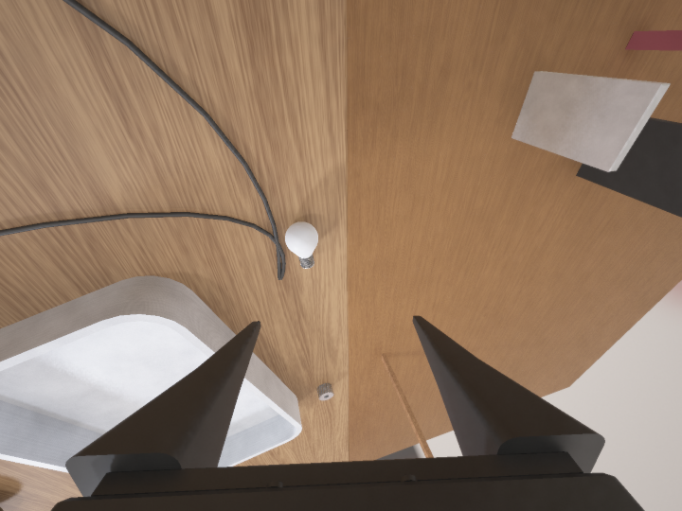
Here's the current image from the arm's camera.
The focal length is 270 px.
### the tray located at column 123, row 372 vs the gear located at column 325, row 391, which is further away
the gear

### Which one is more in the foreground, the spot at pixel column 528, row 257 or the spot at pixel column 113, row 156?
the spot at pixel column 113, row 156

### The spot at pixel column 529, row 109 vs the bulb located at column 302, row 242: is the first one farther from the camera? Reply YES or NO.
YES

### Depth of the spot at pixel column 562, row 220 from the viewer?
70.4 in

